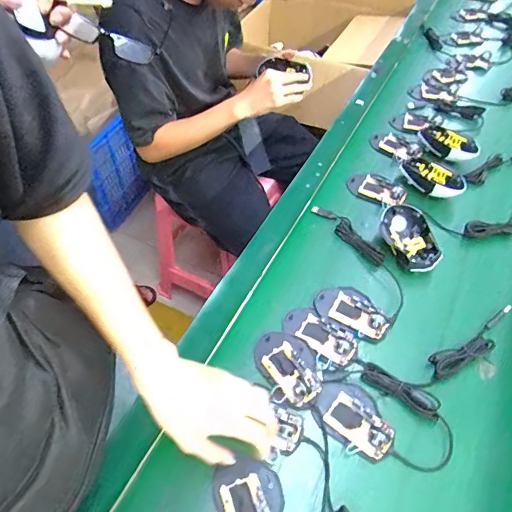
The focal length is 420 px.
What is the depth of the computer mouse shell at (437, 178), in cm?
77.8
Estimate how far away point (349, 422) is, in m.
0.51
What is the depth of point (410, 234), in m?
0.68
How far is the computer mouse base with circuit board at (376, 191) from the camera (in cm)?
78.0
